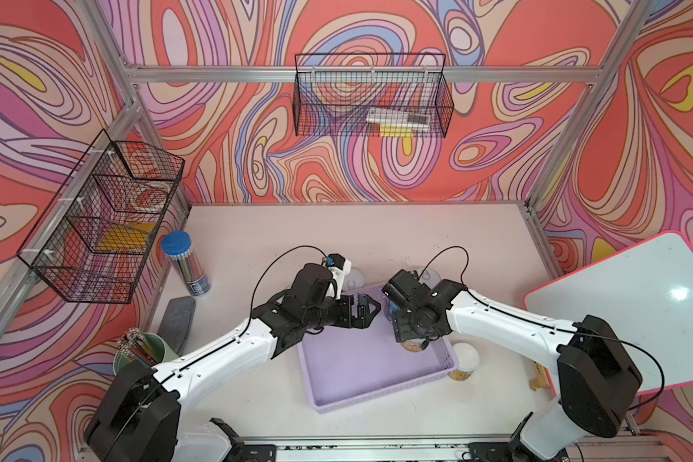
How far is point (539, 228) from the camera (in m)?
1.228
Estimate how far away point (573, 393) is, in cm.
45.5
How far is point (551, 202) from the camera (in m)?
1.173
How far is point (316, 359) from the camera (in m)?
0.900
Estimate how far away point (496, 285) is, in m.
1.033
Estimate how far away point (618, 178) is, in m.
0.879
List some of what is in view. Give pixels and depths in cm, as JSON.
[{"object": "blue lid pencil tube", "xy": [199, 283], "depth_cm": 97.1}]
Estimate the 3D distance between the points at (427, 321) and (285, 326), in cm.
24.1
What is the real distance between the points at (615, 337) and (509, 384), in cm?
44.7
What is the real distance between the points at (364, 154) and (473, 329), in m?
0.699
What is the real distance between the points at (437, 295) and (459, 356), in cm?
27.8
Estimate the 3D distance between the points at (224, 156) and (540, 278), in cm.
101.7
